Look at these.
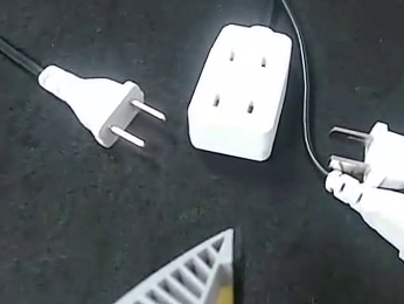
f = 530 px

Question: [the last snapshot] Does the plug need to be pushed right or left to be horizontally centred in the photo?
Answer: Right

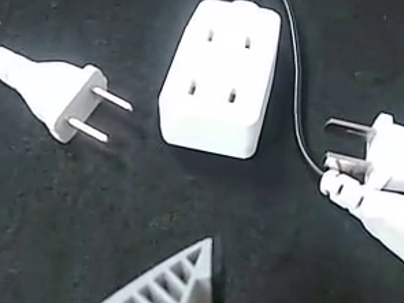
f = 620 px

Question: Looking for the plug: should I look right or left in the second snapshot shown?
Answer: Left

